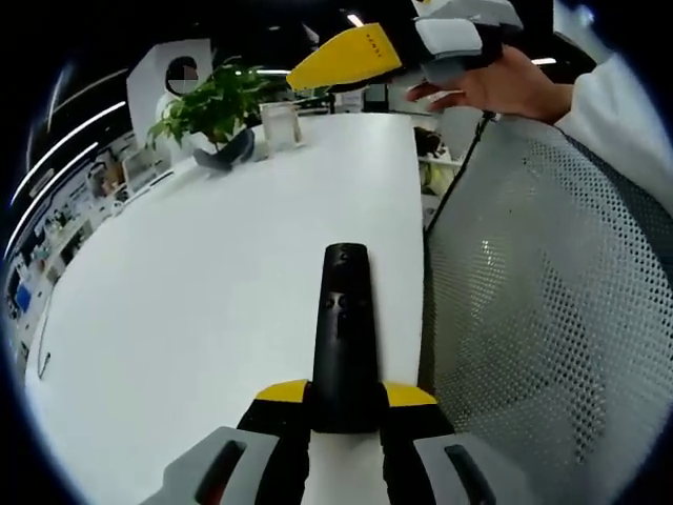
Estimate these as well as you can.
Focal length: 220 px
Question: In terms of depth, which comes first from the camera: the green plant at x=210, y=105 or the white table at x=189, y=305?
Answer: The white table.

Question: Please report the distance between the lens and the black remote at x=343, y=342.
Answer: Approx. 12.0 cm.

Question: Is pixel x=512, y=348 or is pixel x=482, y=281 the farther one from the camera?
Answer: Pixel x=482, y=281.

